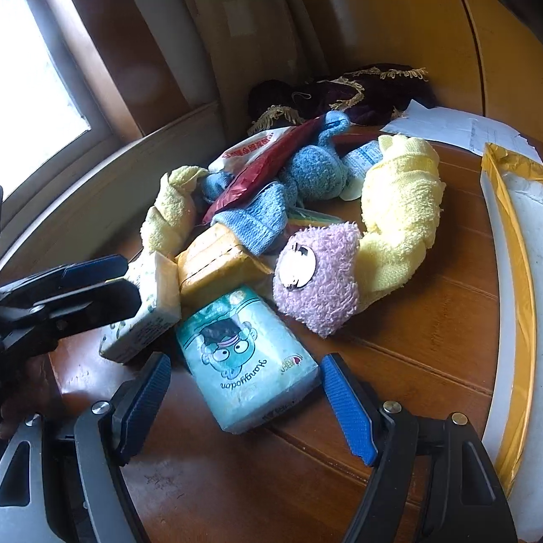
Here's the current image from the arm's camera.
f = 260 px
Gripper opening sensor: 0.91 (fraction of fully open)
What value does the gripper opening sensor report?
0.91 of fully open
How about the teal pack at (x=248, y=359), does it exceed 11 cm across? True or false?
False.
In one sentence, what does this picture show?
Black gripper jaws with blue pads reach toward a pile of small packs and rolled or bunched cloths on a brown wooden surface beside a window.
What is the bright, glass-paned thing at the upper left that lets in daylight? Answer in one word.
Window
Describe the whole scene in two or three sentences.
A cluttered pile of soft packs and yellow, blue and pink fuzzy cloths lies on a shiny brown wooden surface. Black gripper jaws with blue pads come in from the left and bottom of the view. A bright window is at the upper left, dark fabric with gold fringe lies at the back, and a white item with a yellow-orange edge is on the right.
